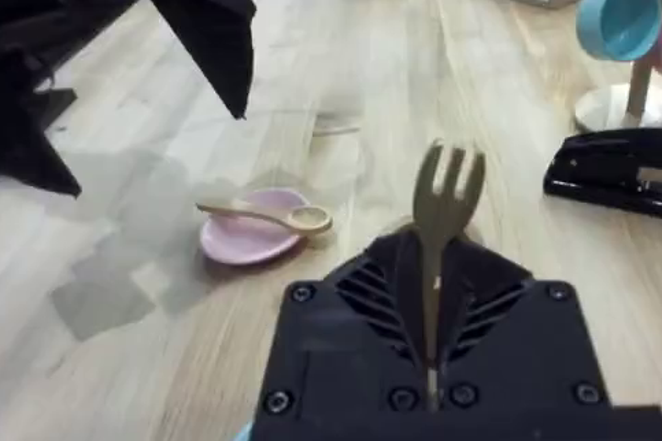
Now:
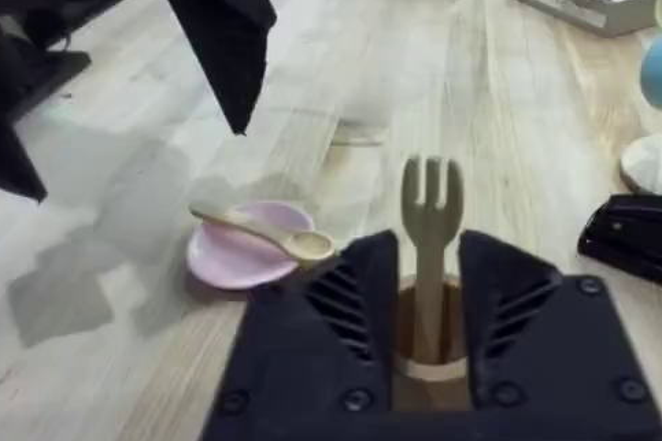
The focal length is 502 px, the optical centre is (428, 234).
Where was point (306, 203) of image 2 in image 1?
[299, 186]
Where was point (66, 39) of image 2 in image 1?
[50, 78]
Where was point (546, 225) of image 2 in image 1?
[513, 176]
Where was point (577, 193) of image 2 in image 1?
[539, 145]
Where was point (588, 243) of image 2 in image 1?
[552, 183]
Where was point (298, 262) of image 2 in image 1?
[299, 234]
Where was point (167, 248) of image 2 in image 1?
[183, 238]
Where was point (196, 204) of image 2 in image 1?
[202, 201]
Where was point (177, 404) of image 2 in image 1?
[215, 361]
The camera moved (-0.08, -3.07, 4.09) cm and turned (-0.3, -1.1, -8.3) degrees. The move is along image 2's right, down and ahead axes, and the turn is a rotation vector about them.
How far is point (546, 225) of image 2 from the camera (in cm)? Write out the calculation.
Same point in image 1: (513, 176)
Lens distortion: small
With the camera's turn undone = (513, 176) rotated by (0.3, 1.1, 8.3) degrees = (531, 187)
Shift in y = 187 − 225 = -38 px
Pixels from centre = 187 − 234 = -47 px
Depth = (focal length × move down − pixels from centre × move ahead) ÷ shift = (502 × (-3.07) − (-47) × 4.09) ÷ (-38) = (-1541.14 − (-192.23)) ÷ (-38) = -1348.91 ÷ (-38) = 35.5 cm
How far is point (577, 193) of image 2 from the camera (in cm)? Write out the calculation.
Same point in image 1: (539, 145)
Lens distortion: small
With the camera's turn undone = (539, 145) rotated by (0.3, 1.1, 8.3) degrees = (561, 160)
Shift in y = 160 − 193 = -33 px
Pixels from centre = 160 − 234 = -74 px
Depth = (focal length × move down − pixels from centre × move ahead) ÷ shift = (502 × (-3.07) − (-74) × 4.09) ÷ (-33) = (-1541.14 − (-302.66)) ÷ (-33) = -1238.48 ÷ (-33) = 37.5 cm
